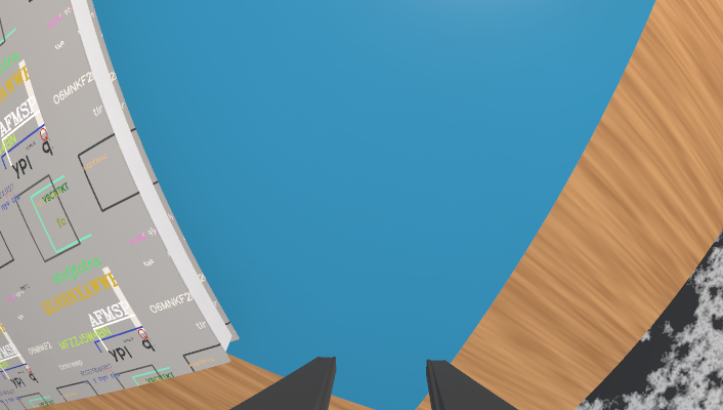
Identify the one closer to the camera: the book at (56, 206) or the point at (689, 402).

The book at (56, 206)

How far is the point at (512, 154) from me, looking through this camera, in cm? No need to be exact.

12 centimeters

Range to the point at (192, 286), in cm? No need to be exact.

12 centimeters

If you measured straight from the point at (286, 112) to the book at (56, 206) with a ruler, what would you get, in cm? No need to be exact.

8 centimeters

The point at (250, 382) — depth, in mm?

141 millimeters

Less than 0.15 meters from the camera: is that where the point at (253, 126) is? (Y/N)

Y

